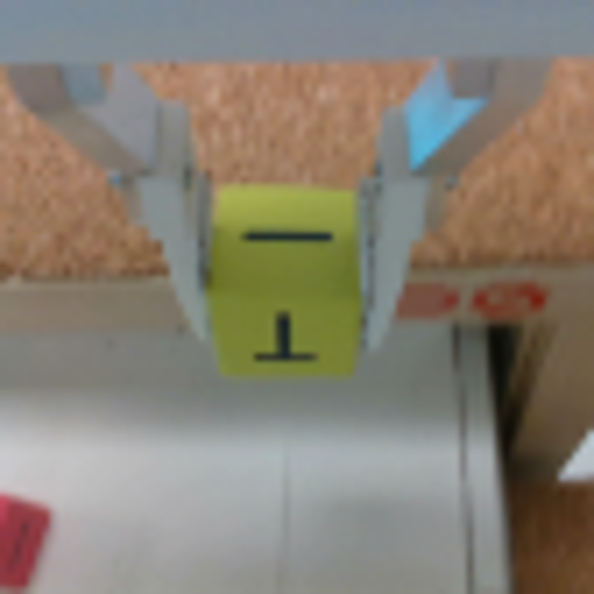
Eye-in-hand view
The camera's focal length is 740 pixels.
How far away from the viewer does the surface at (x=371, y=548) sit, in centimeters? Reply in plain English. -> Looking through the camera, the surface at (x=371, y=548) is about 29.7 cm away.
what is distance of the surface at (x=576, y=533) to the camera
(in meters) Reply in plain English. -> The surface at (x=576, y=533) lies at roughly 0.391 m from the camera.
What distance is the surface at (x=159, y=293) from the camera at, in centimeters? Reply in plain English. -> The camera is separated from the surface at (x=159, y=293) by 24.5 cm.
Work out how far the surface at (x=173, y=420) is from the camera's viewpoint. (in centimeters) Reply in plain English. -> The camera is separated from the surface at (x=173, y=420) by 33.3 cm.
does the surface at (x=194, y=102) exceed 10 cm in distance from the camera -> Yes
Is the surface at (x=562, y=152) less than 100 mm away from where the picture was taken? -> No
